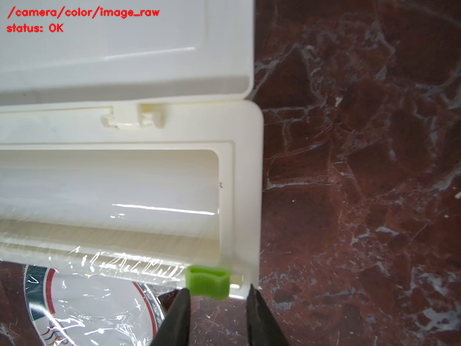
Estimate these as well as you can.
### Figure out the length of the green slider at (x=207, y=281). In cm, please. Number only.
2.3

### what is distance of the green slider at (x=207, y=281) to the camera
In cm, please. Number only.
9.8

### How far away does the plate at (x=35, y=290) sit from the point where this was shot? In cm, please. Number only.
23.7

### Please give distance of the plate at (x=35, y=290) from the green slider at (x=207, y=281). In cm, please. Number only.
26.1

